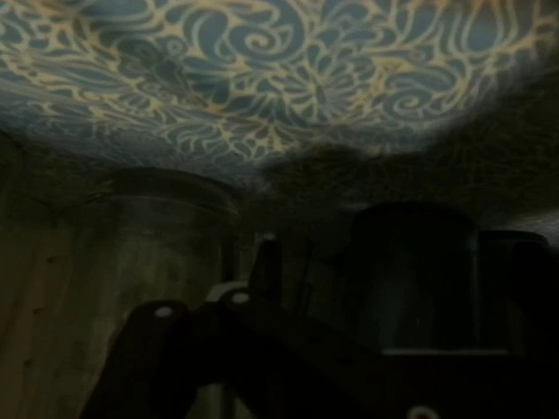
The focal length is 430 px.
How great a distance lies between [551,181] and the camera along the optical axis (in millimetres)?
148

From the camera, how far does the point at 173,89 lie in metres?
0.112

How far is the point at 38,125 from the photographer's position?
0.138 metres

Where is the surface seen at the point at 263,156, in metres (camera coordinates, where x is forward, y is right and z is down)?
(0.146, -0.005, -0.018)

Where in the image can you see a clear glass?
[165, 244]

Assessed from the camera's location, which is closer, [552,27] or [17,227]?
[552,27]

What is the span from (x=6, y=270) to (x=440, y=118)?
0.175 metres

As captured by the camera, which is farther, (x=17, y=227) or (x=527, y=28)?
(x=17, y=227)

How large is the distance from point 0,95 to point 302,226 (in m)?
0.139

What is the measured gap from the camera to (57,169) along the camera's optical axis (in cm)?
17.1

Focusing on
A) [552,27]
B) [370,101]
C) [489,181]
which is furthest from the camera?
[489,181]

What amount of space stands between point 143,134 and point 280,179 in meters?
0.052

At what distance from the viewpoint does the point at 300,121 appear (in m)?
0.122

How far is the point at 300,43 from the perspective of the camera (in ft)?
0.300

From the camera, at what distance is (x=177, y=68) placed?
10.3 centimetres

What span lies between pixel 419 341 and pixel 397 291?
0.073ft

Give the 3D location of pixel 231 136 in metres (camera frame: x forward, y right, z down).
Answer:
(0.134, -0.015, -0.023)

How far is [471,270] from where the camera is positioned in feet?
0.617
